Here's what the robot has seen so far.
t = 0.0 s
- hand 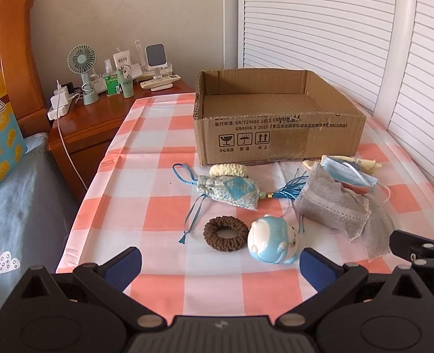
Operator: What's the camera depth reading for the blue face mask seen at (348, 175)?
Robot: 27.5 cm
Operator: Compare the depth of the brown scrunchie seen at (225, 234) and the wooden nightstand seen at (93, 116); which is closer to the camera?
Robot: the brown scrunchie
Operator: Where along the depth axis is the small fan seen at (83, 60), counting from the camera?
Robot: 65.5 cm
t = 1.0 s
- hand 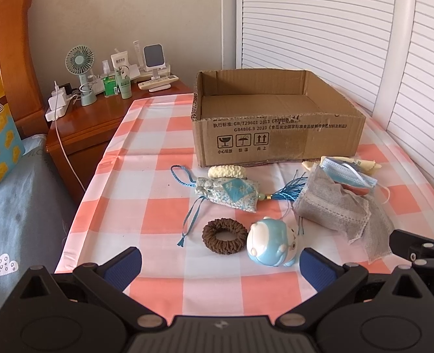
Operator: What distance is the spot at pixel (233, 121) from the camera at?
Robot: 30.0 cm
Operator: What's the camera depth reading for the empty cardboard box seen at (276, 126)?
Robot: 31.0 cm
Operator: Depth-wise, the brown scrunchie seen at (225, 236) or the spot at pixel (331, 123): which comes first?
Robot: the brown scrunchie seen at (225, 236)
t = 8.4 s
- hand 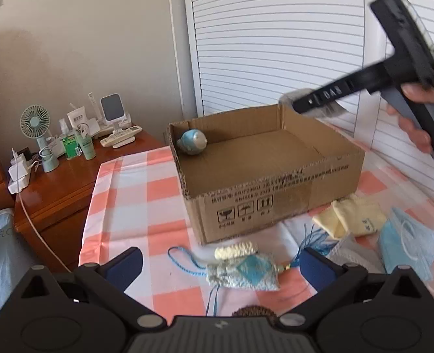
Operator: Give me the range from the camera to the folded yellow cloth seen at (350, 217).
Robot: 29.1 cm
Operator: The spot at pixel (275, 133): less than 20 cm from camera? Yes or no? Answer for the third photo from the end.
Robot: no
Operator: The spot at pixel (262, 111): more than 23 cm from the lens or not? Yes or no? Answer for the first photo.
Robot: yes
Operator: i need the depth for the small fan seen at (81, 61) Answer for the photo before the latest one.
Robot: 65.1 cm
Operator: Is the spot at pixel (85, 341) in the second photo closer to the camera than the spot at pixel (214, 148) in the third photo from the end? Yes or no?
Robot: yes
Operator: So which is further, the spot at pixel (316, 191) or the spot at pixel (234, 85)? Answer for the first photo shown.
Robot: the spot at pixel (234, 85)
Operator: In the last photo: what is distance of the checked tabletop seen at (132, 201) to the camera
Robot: 38.0 cm
